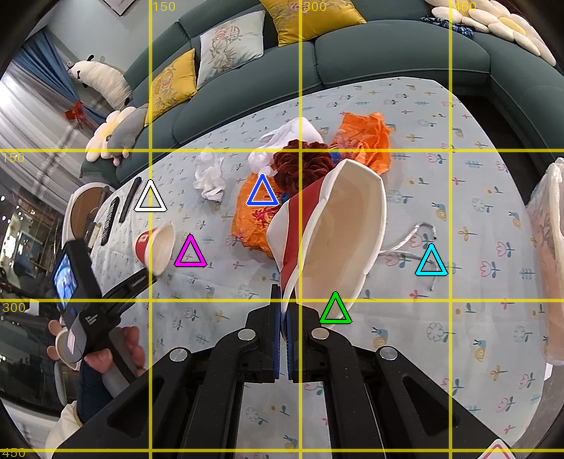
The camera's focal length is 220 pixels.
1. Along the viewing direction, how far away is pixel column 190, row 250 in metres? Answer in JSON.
{"estimate_m": 0.304}
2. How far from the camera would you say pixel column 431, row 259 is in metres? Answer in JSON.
{"estimate_m": 0.162}
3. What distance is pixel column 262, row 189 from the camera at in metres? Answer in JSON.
{"estimate_m": 0.248}
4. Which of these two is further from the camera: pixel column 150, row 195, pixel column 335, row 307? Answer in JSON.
{"estimate": "pixel column 150, row 195"}
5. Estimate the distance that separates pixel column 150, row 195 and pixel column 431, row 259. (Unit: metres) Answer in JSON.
{"estimate_m": 0.562}
